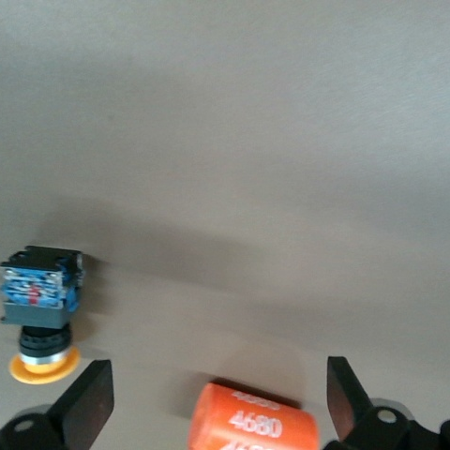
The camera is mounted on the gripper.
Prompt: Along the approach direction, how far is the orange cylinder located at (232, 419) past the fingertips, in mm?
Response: 67 mm.

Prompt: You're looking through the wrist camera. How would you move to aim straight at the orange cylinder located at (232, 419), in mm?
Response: 2 mm to the right and 69 mm down.

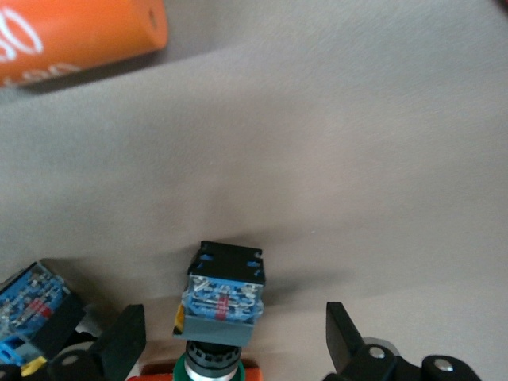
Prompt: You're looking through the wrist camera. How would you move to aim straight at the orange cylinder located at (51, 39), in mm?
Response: 48 mm to the left and 113 mm up.

